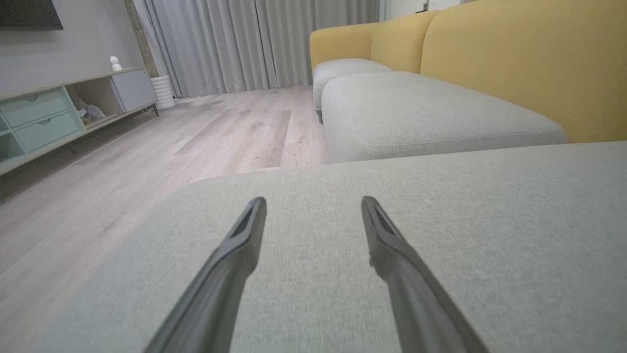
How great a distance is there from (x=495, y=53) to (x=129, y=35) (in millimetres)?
3354

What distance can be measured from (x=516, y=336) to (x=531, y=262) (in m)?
0.074

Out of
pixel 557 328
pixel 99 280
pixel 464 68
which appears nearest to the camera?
pixel 557 328

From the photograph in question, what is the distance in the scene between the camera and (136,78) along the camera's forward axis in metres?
2.185

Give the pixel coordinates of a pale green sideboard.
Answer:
(39, 122)

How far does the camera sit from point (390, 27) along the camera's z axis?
6.077 feet

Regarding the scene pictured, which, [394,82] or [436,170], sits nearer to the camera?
[436,170]

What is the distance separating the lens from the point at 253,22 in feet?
9.886

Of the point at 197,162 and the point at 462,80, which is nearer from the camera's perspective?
the point at 462,80

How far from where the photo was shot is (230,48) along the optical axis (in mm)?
3141

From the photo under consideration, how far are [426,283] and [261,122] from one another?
204.4 cm

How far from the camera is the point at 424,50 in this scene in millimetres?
1373

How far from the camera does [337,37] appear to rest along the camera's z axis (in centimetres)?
251.2

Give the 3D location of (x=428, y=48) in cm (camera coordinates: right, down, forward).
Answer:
(65.3, -78.4, 132.5)

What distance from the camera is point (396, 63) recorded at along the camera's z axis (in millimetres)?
1758

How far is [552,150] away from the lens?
0.385 m

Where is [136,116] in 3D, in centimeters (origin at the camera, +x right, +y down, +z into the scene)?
(-195.6, -78.3, 260.8)

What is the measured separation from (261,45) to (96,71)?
1873 mm
